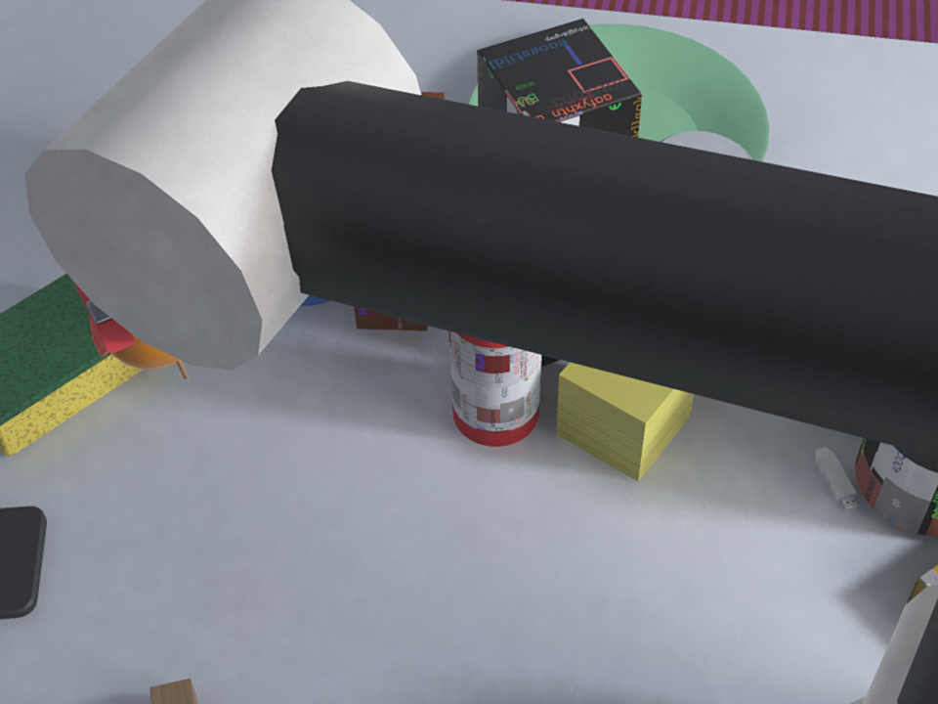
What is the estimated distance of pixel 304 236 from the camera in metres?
0.498

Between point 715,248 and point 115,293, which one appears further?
point 115,293

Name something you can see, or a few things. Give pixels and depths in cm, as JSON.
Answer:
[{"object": "plug", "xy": [835, 477], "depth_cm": 84.9}]

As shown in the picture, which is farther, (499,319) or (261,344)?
(261,344)

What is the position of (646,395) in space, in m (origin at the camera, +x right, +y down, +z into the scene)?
(0.101, 0.025, 0.822)

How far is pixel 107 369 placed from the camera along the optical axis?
35.01 inches

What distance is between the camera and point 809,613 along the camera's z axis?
799 millimetres

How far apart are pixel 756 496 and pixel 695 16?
1896mm

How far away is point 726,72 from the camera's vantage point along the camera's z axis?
105.1 centimetres

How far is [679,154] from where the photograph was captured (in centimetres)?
47.1

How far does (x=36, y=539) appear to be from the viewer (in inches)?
32.65

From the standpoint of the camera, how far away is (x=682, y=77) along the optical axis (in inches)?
41.87

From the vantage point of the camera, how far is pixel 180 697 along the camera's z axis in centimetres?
75.2

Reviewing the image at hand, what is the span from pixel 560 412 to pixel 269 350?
19.6 cm

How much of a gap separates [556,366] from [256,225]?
1.450 feet

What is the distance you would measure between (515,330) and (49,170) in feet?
0.566

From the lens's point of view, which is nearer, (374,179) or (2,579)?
(374,179)

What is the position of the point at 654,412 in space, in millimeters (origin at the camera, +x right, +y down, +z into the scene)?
(104, 34, 815)
